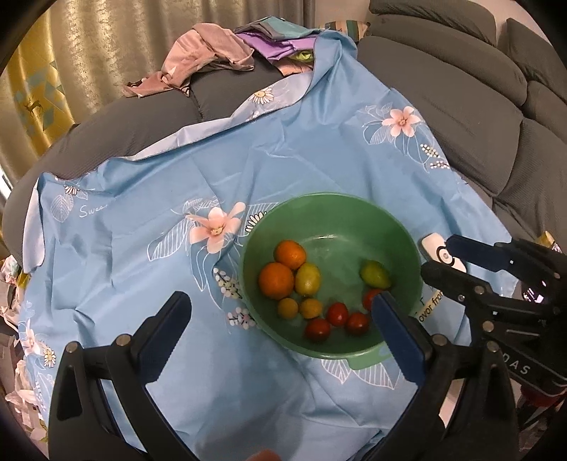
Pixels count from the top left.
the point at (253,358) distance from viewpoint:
0.215 meters
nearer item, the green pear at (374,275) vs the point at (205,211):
The green pear at (374,275)
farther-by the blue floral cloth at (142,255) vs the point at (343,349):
0.080 meters
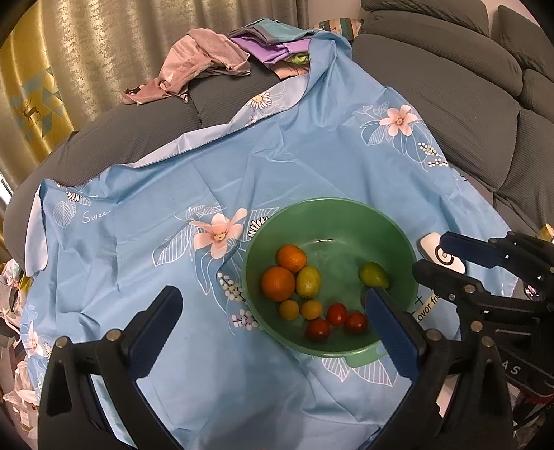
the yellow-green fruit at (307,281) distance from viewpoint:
0.269 meters
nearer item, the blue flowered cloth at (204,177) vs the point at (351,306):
The point at (351,306)
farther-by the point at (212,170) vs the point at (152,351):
0.406 meters
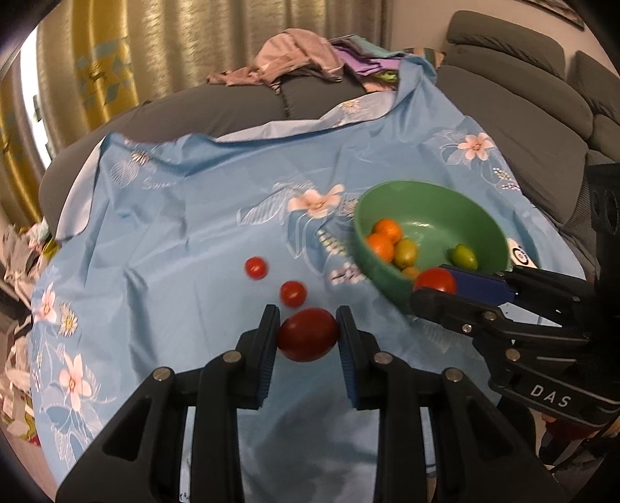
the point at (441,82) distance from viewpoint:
0.595 meters
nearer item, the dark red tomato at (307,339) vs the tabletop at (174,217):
The dark red tomato
